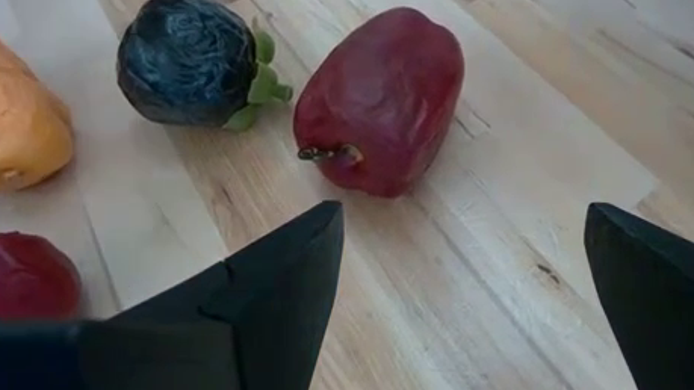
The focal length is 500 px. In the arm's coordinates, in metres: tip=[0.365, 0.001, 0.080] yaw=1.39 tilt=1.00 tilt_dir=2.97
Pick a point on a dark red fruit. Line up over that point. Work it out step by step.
Dark red fruit: at (381, 99)
Where the gripper would land: (454, 341)
Gap right in the image ≈ -0.027 m
Gap up in the image ≈ 0.073 m
Image right, in the arm's axes = (cos(yaw), sin(yaw)) = (cos(1.39), sin(1.39)) = (0.180, 0.984)
Image up, in the arm's axes = (-sin(yaw), cos(yaw)) = (-0.984, 0.180)
Move = gap right × image right + gap up × image up = -0.027 × (0.180, 0.984) + 0.073 × (-0.984, 0.180) = (-0.077, -0.013) m
New position = tip + move = (0.365, 0.001) + (-0.077, -0.013) = (0.288, -0.012) m
Distance to move = √((-0.077)² + (-0.013)²) = 0.078 m
Lined up before moving (within 0.02 m)? 0.078 ≥ 0.02, so no
